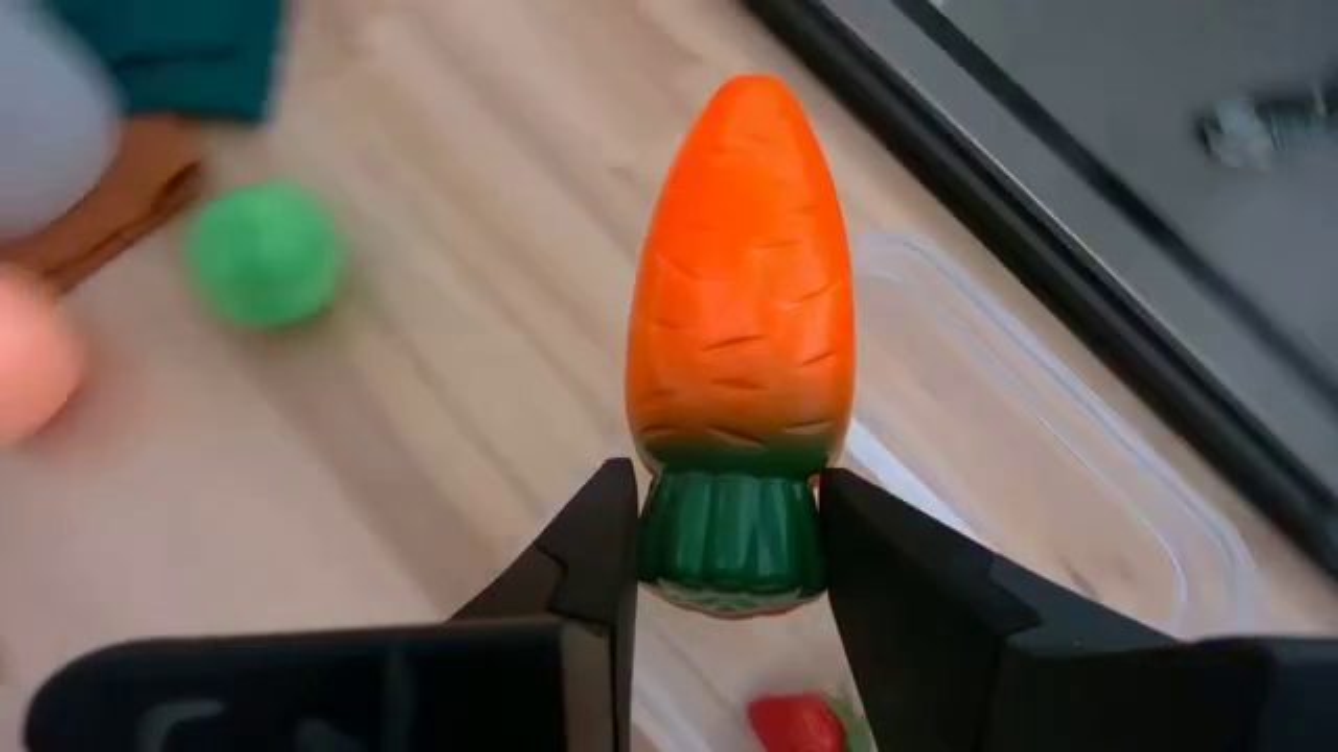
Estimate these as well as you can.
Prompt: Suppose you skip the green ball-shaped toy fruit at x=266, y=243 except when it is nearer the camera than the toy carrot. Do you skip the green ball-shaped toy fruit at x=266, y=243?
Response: yes

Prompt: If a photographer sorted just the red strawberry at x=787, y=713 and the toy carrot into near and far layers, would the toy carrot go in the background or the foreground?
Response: the foreground

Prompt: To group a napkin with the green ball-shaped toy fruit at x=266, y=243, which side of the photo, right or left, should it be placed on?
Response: left

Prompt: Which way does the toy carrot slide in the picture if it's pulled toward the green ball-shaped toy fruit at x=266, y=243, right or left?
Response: left

